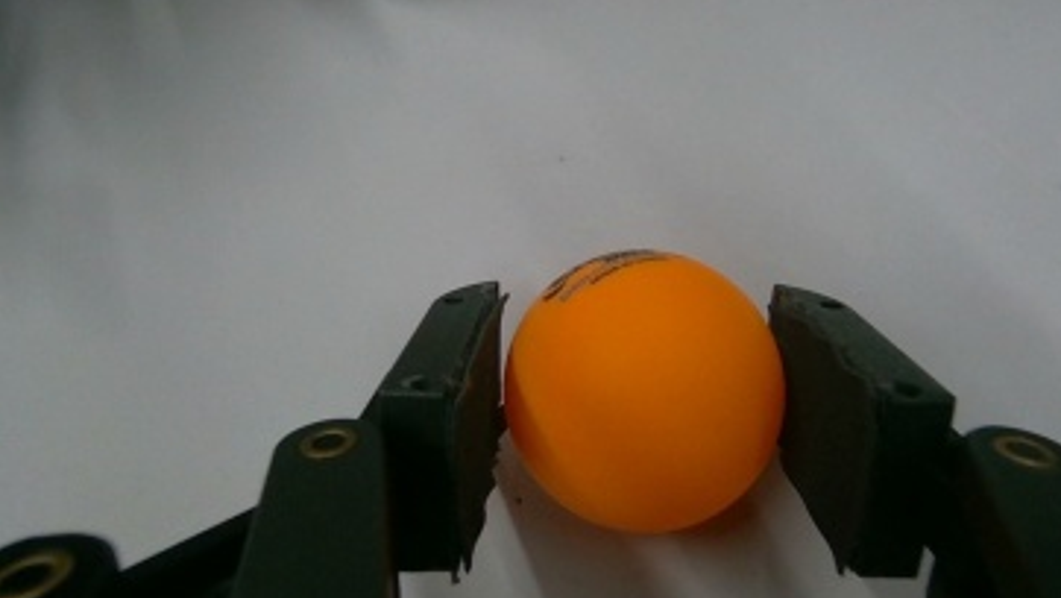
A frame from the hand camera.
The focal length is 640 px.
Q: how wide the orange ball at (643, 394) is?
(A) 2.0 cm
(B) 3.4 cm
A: (B) 3.4 cm
